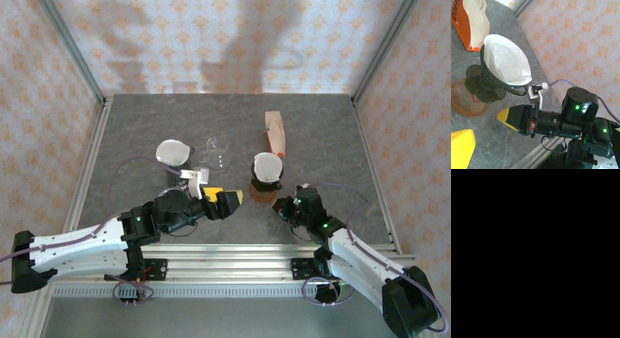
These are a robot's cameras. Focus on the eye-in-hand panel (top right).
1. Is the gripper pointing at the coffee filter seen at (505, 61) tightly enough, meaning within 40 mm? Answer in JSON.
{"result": false}
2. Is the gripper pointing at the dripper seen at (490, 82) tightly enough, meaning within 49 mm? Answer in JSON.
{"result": false}
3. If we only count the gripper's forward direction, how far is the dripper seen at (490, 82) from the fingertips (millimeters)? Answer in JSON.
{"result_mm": 152}
